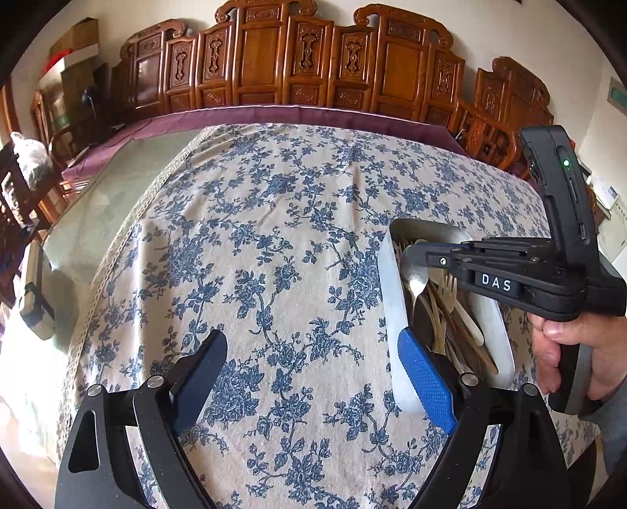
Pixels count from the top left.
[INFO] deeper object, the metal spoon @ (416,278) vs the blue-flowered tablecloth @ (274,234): The blue-flowered tablecloth
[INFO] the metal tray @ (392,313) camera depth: 8.9 in
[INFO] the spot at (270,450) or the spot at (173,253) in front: The spot at (270,450)
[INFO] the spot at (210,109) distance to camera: 37.6 in
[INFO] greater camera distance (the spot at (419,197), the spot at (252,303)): The spot at (419,197)
